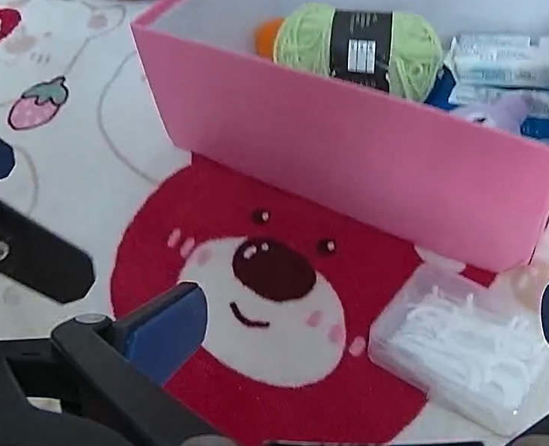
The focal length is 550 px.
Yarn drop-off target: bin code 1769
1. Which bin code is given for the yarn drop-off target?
1769
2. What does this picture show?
A robot gripper is over a cloth printed with a red cartoon bear, next to a pink box holding green yarn and a small clear case of white items.
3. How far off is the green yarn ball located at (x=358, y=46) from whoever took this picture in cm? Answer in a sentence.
It's about 37 centimetres away.
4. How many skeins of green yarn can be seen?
One
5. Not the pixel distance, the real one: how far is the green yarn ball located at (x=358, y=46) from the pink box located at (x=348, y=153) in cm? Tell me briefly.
~10 centimetres
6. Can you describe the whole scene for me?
A pink open box holding a light green skein of yarn and other items sits on a pale cloth decorated with a red bear face and a strawberry. To the right of the bear's face is a clear plastic case filled with thin white pieces. Dark gripper parts reach in from the left side and bottom of the view.
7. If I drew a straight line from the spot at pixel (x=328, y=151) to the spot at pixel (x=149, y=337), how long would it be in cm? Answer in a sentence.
The distance is about 23 centimetres.
